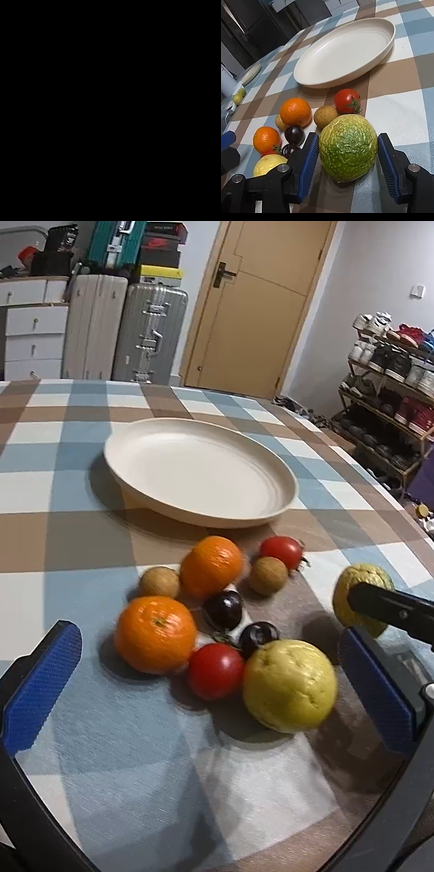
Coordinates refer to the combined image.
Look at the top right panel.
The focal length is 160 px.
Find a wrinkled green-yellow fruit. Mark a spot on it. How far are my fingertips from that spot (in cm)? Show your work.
Where the fingertips would meet: at (348, 142), depth ~ 12.9 cm
Wrinkled green-yellow fruit: at (348, 148), depth ~ 9.7 cm
Forward = object depth - fingertip depth = 9.7 - 12.9 = -3.2 cm
Right of the fingertips ~ 0.0 cm
Down from the fingertips ~ -0.6 cm
Total distance = sqrt(forward**2 + right**2 + down**2) = sqrt((-3.2)**2 + 0.0**2 + (-0.6)**2) = 3.3 cm
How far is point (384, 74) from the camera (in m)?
0.21
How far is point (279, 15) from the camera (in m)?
1.89
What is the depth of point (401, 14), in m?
0.32
